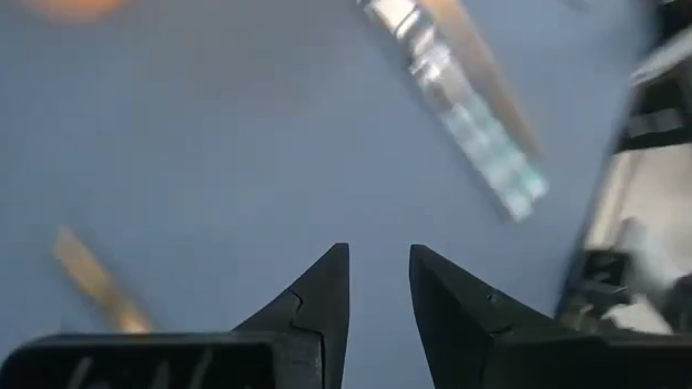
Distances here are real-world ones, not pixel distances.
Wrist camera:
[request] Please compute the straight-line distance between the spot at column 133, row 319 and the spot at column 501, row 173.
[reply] The vector from the spot at column 133, row 319 to the spot at column 501, row 173 has a length of 29.5 cm.
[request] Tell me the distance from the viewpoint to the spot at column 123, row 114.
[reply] Looking through the camera, the spot at column 123, row 114 is about 16.6 cm away.
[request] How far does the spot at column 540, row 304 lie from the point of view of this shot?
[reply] The spot at column 540, row 304 has a depth from the camera of 34.8 cm.
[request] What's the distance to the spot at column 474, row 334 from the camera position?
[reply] The scene depth at the spot at column 474, row 334 is 6.4 cm.
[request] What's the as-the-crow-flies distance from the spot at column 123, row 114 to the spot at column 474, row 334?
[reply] Measured point to point, the spot at column 123, row 114 and the spot at column 474, row 334 are 17.4 cm apart.
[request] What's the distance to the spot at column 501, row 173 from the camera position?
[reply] The picture puts the spot at column 501, row 173 at a depth of 32.1 cm.
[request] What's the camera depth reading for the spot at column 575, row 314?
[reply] The distance from the camera to the spot at column 575, row 314 comes out to 35.2 cm.
